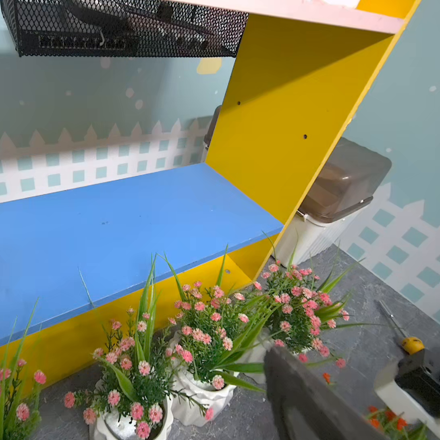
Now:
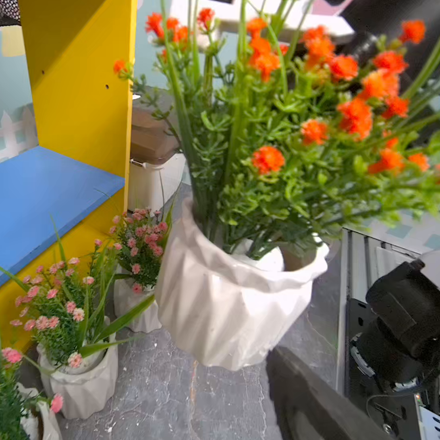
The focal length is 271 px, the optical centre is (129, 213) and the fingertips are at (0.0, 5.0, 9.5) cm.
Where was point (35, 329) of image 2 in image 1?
[190, 337]
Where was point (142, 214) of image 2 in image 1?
[302, 275]
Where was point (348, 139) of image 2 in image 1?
out of view
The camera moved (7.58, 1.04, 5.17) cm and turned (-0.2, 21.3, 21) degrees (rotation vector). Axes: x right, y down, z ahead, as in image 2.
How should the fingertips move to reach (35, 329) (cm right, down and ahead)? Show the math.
Same point in image 1: (190, 337)
Lens distortion: small
Corrected for the turn = (190, 337) rotated by (0.2, -21.3, -21) degrees = (129, 320)
Disparity in x = 129 - 35 = 94 px
Pixels from centre = 129 - 129 = 0 px
Depth = (focal length · move right - pixels from centre · move ahead) / disparity = (271 · 7.58 - 0 · 5.17) / 94 = (2054.18 - 0) / 94 = 2054.18 / 94 = 21.9 cm
Right of the camera ≈ -7.6 cm
Down from the camera ≈ 8.8 cm
From the fingertips = (right, down, depth) - fingertips = (-7.6, 8.8, 21.9) - (0.0, 5.0, 9.5) = (-7.6, 3.8, 12.4) cm
Between the fingers? no
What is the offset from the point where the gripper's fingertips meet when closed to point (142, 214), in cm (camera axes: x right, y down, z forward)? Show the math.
Same point in image 1: (302, 275)
Lens distortion: small
Corrected for the turn = (302, 275) rotated by (0.2, -21.3, -21) degrees = (193, 225)
Disparity in x = 193 - 142 = 51 px
Pixels from centre = 193 - 129 = 64 px
Depth = (focal length · move right - pixels from centre · move ahead) / disparity = (271 · 7.58 - 64 · 5.17) / 51 = (2054.18 - 330.88) / 51 = 1723.3 / 51 = 33.8 cm
Right of the camera = (x - centre x) · depth / focal length = (142 - 129) · 33.8 / 271 = 1.6 cm
Down from the camera = (y - centre y) · depth / focal length = (214 - 213) · 33.8 / 271 = 0.1 cm
From the fingertips = (right, down, depth) - fingertips = (1.6, 0.1, 33.8) - (0.0, 5.0, 9.5) = (1.6, -4.9, 24.3) cm
Between the fingers? no
